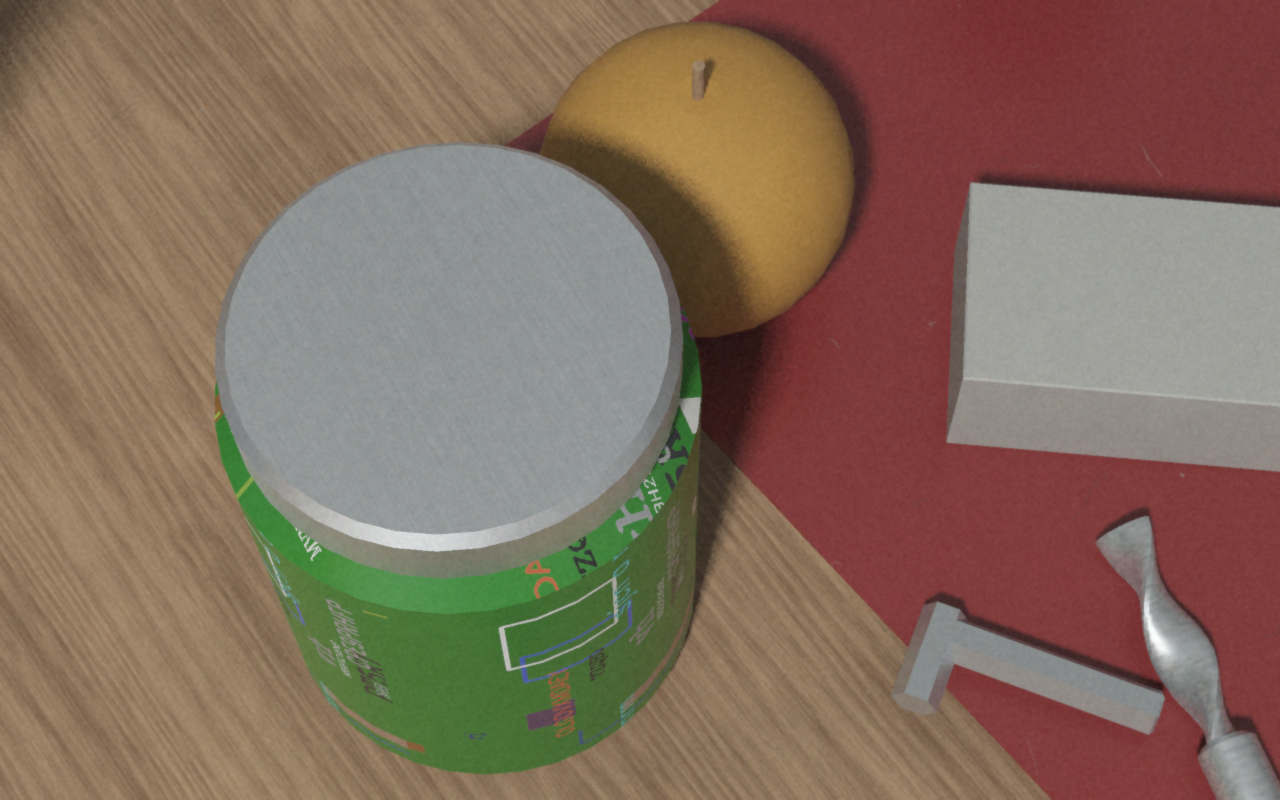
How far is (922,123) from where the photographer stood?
510 mm

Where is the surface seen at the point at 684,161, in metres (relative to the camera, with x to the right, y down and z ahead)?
(0.009, -0.048, 0.432)

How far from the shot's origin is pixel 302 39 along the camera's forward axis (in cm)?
52.3

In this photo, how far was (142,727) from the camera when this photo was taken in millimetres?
443

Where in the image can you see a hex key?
(1015,667)

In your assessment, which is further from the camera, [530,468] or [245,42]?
[245,42]

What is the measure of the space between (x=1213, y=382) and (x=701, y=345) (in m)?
0.112

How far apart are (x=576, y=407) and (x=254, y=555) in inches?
5.35

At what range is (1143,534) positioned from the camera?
0.448 metres

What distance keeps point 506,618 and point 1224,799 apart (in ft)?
0.518

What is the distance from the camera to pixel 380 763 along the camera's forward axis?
0.438 meters

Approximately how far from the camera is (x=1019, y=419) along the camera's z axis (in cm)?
45.7

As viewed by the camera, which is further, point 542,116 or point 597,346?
point 542,116

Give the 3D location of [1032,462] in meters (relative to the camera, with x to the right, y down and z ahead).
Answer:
(0.085, 0.014, 0.468)

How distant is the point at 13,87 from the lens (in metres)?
0.518

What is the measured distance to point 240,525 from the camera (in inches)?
18.25

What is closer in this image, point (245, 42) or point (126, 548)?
point (126, 548)

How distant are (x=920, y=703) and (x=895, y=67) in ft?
0.535
